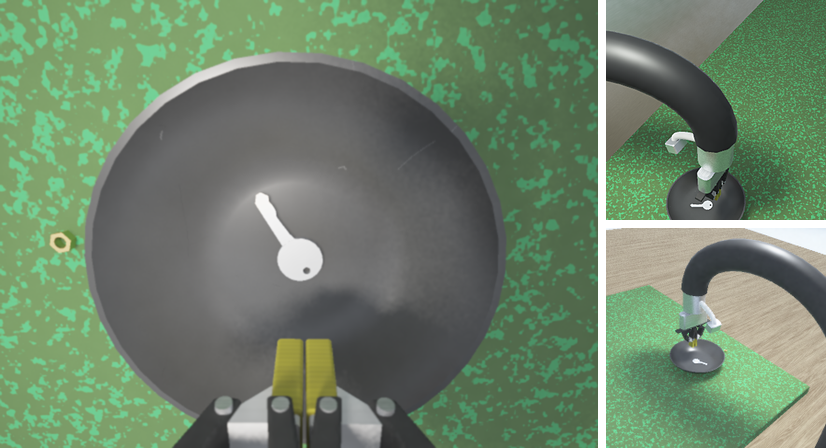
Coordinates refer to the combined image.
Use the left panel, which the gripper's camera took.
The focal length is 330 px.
the nut at (59, 245) range from camera (m): 0.170
Euclidean the key at (291, 246)–the nut at (59, 245) (m): 0.118
the key at (291, 246) camera range (m): 0.162
the bowl at (328, 188) z distance from camera (m): 0.157
camera range to the spot at (346, 143) (m): 0.145
the spot at (65, 111) distance from viewpoint (m): 0.154
the spot at (311, 9) depth from viewpoint (m): 0.141
